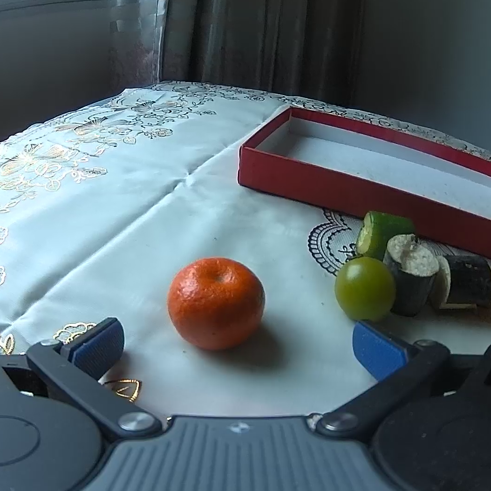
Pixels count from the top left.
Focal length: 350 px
If a scanner bar swept this photo starting at its right side, which would it pass over later, the green chunk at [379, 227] or the tangerine at [216, 298]?
the tangerine

Would a gripper moving from the tangerine at [216, 298] to the green chunk need to go rightward in the frame?
yes

